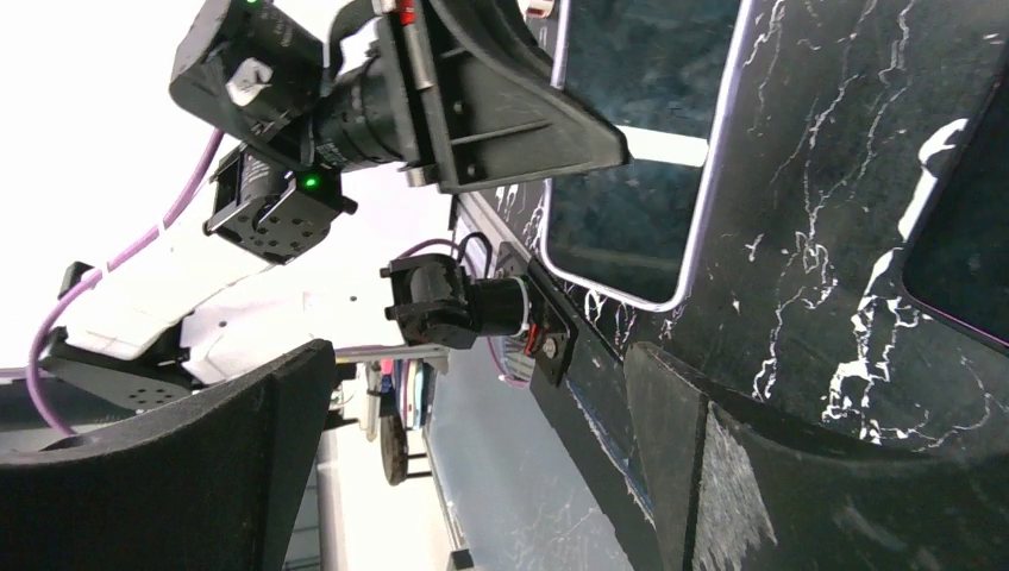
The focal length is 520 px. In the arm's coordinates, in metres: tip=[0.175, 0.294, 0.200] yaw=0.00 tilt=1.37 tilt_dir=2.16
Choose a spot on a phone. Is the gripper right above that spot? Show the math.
Phone: at (625, 214)
Spot straight below the gripper: (898, 341)
Error right in the picture ≈ -0.044 m
Error up in the picture ≈ 0.055 m
Picture right, in the arm's axes = (cos(yaw), sin(yaw)) = (cos(0.00), sin(0.00)) = (1.000, 0.000)
Picture up, in the arm's axes = (-sin(yaw), cos(yaw)) = (0.000, 1.000)
Move = error right · picture right + error up · picture up = -0.044 · (1.000, 0.000) + 0.055 · (0.000, 1.000) = (-0.044, 0.055) m
Target = tip + move = (0.175, 0.294) + (-0.044, 0.055) = (0.131, 0.349) m
Distance to move = √((-0.044)² + 0.055²) = 0.070 m
Lined up (within 0.02 m)? 0.070 ≥ 0.02, so no
